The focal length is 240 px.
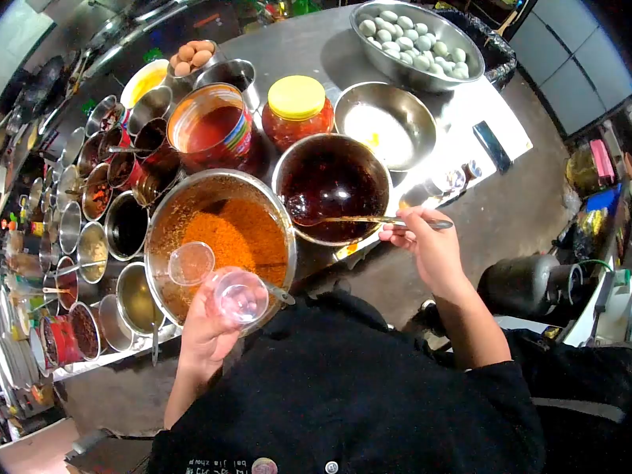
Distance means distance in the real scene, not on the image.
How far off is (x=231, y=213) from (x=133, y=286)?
0.31 meters

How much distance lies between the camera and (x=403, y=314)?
1.32 metres

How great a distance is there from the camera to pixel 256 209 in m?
0.47

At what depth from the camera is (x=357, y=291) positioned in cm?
130.6

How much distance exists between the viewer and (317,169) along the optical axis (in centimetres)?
46.1

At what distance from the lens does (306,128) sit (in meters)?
0.40

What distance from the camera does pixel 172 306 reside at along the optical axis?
38.1cm

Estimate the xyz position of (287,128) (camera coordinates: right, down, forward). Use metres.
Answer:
(-0.047, -0.191, 0.397)

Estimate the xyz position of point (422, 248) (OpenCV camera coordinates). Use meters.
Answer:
(0.135, 0.013, 0.286)

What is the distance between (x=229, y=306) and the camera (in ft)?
0.94

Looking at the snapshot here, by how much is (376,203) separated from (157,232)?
0.43m

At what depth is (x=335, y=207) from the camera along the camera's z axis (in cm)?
45.4

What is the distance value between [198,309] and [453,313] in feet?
1.09

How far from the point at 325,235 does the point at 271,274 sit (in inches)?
5.26

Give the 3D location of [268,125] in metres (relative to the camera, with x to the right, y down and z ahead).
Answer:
(-0.085, -0.206, 0.410)

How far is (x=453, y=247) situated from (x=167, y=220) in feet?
1.63

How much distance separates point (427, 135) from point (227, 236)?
508 mm

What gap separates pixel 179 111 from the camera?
37.6 centimetres
